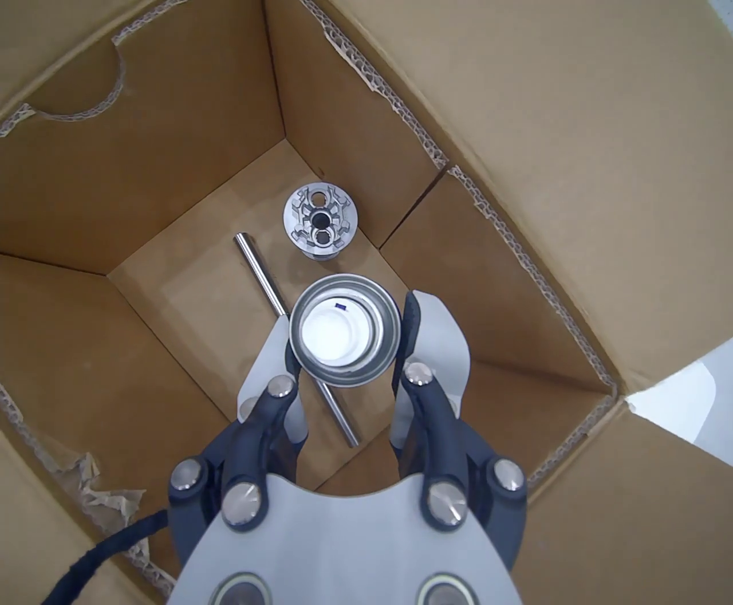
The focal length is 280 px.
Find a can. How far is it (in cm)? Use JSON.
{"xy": [345, 320], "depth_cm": 9.2}
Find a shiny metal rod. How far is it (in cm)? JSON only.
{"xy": [243, 240], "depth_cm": 25.2}
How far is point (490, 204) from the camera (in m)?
0.132
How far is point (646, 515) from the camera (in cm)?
10.2
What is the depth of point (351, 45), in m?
0.127
